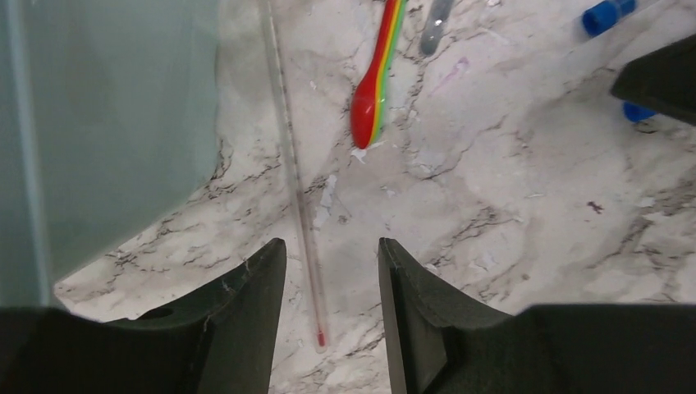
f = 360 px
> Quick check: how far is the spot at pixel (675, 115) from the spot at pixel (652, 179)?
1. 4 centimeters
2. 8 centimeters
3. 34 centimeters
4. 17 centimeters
2
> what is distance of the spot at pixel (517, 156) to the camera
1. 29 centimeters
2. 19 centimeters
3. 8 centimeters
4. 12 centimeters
2
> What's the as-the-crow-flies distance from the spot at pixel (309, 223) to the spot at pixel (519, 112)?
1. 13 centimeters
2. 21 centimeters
1
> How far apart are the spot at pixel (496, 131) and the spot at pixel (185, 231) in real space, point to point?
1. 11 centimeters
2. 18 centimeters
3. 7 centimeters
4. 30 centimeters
2
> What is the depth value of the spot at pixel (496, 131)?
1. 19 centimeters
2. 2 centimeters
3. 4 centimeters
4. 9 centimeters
1
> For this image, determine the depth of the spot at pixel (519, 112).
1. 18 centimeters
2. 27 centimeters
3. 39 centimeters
1
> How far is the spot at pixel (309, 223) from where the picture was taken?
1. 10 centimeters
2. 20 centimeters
2
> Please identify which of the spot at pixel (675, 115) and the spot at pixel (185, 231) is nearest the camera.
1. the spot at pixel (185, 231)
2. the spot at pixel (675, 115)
2
